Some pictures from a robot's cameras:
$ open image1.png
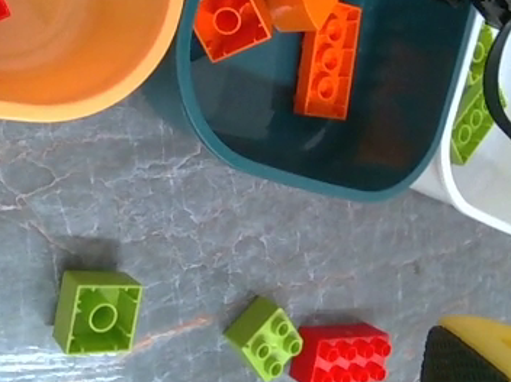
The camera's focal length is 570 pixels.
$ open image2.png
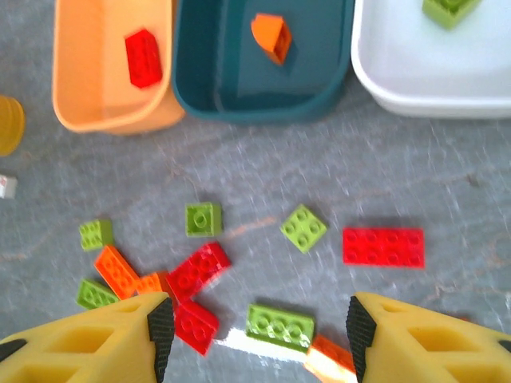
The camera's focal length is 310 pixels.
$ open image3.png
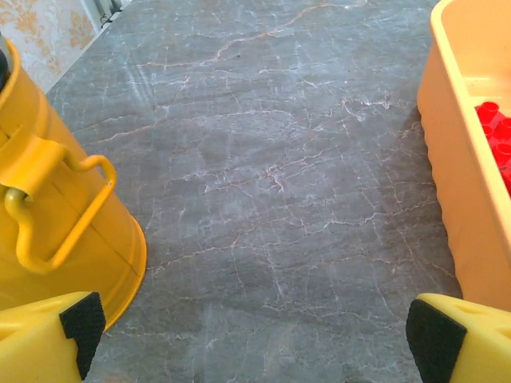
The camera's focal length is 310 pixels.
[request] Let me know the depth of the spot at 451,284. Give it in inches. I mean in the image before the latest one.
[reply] Roughly 10.0 inches.
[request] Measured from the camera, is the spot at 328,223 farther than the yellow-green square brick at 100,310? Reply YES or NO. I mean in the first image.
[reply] YES.
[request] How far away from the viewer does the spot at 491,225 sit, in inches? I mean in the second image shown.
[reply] Roughly 9.7 inches.
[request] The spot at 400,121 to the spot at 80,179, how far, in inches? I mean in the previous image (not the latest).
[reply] It's about 15.6 inches.
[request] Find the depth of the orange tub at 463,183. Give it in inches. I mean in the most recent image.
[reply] 5.7 inches from the camera.
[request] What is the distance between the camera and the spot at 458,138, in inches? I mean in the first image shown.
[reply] I'd estimate 15.7 inches.
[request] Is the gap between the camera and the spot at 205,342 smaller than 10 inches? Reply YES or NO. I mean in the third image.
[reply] YES.
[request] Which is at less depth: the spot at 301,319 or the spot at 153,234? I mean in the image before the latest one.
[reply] The spot at 301,319 sits closer.
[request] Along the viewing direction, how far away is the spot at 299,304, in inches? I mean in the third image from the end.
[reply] It's 14.2 inches away.
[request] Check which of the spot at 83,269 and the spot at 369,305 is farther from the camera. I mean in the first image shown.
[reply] The spot at 369,305 is deeper.
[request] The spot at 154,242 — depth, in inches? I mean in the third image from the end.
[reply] Estimated at 11.3 inches.
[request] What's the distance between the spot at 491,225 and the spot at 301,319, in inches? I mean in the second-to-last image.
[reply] I'd say 6.9 inches.
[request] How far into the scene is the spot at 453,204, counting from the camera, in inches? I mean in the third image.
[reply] It's about 6.2 inches away.
